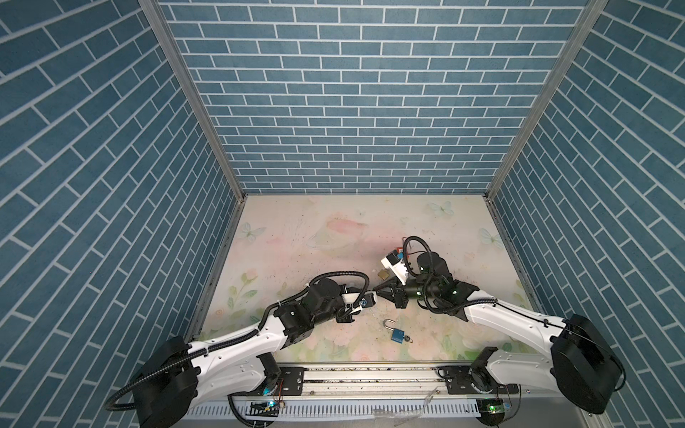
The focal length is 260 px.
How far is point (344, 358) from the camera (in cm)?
79.6
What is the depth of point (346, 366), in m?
0.777
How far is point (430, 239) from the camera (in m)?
1.081
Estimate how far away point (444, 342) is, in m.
0.828
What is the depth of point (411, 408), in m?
0.717
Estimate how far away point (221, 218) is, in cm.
111.6
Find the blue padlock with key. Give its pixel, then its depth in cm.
(399, 336), 82.9 cm
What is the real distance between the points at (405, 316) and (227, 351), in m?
0.575
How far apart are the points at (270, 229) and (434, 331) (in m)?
0.732
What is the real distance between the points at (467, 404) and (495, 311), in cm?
36.9
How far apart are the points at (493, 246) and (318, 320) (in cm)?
79.0
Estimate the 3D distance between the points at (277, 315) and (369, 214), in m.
0.663
